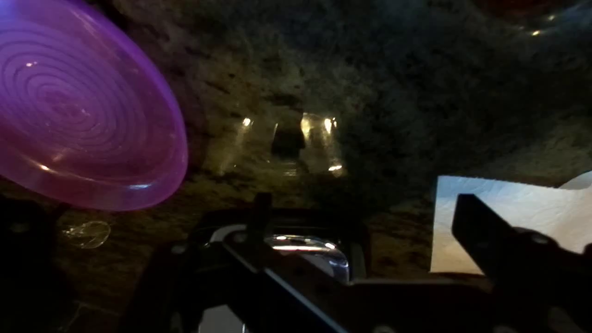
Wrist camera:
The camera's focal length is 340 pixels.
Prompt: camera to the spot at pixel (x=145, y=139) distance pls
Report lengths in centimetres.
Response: 24.8 centimetres

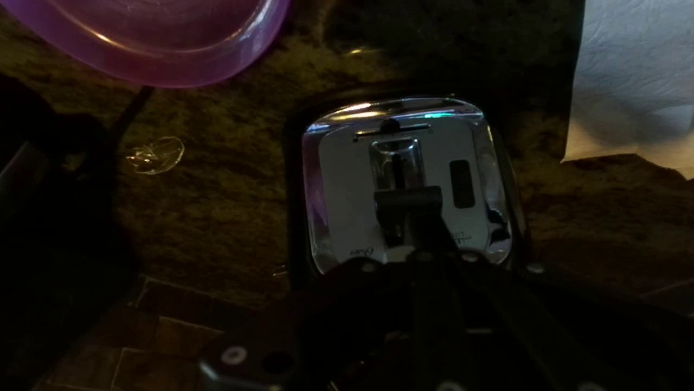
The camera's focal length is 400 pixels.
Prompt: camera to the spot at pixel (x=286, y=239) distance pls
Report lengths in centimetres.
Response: 48.2 centimetres

